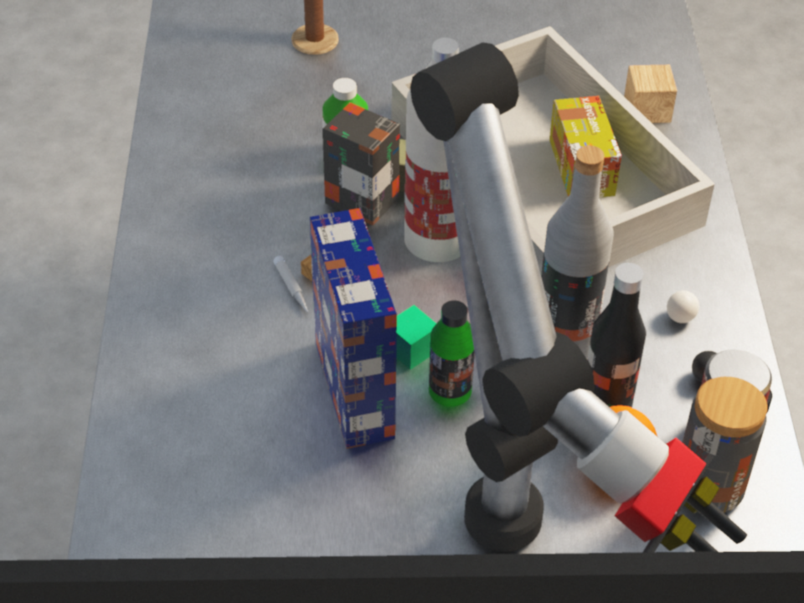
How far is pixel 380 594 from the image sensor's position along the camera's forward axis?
116.5cm

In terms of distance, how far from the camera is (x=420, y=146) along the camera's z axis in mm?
1805

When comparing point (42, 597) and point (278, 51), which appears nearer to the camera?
point (42, 597)

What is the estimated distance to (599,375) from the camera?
169.1 cm

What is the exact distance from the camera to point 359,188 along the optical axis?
1.945 m

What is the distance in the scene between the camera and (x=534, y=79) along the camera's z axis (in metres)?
2.187

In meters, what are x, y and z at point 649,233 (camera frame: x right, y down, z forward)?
(0.316, -0.087, 1.929)

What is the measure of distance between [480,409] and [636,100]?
57.0cm

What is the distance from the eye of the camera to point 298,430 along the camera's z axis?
174.7 cm

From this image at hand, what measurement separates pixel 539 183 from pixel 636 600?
0.941m

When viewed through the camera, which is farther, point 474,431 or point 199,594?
point 474,431

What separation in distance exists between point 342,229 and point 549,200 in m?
0.436

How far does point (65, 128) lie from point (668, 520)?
2.383 m

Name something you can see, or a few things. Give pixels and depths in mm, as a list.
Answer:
- box (354, 327): 1581 mm
- bottle (619, 340): 1645 mm

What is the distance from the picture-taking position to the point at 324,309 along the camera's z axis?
1.697 m

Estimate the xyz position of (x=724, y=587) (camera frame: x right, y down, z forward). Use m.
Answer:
(0.250, 0.221, 1.168)

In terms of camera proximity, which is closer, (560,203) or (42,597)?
(42,597)

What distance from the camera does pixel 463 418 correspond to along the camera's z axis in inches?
69.34
